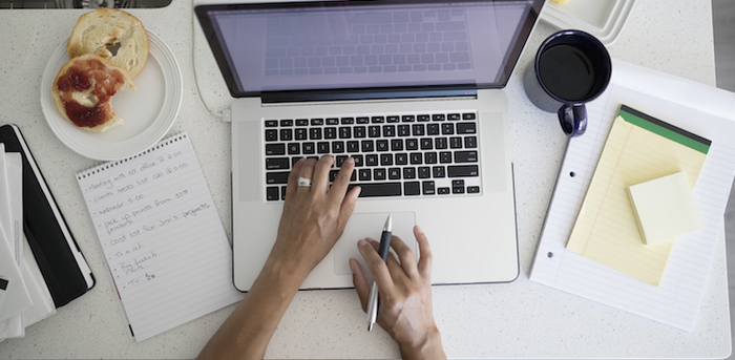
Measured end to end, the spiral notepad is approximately 8.6 in.
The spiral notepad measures 6.0 in across.
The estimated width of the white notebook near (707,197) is 8.3 in.
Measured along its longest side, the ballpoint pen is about 5.4 in.
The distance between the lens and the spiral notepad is 24.0 in.
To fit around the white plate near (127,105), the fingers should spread 6.9 in.
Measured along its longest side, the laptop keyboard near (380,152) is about 10.4 in.
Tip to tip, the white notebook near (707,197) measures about 11.8 in.
